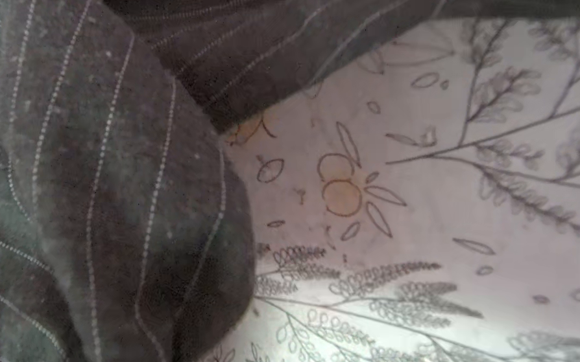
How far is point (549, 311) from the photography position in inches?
5.53

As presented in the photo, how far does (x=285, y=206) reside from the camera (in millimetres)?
145

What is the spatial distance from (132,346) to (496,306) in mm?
98

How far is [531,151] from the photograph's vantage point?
5.28 inches

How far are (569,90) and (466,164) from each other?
28 millimetres

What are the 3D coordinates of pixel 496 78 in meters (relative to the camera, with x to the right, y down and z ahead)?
(0.051, -0.026, 0.132)

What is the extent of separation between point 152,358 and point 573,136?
0.112 m

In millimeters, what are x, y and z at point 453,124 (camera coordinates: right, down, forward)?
(41, -15, 135)

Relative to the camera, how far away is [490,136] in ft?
0.442

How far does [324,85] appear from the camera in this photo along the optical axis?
0.137 metres

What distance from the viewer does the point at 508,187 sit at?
0.448 feet

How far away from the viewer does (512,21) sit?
12.9 cm

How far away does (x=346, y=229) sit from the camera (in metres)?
0.144

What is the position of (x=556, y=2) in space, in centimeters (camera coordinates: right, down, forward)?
(6.0, -4.1, 12.2)

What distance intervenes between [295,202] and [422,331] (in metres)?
0.046

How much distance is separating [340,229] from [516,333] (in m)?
0.046

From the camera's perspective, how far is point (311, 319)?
0.490 ft

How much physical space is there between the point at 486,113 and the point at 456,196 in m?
0.022
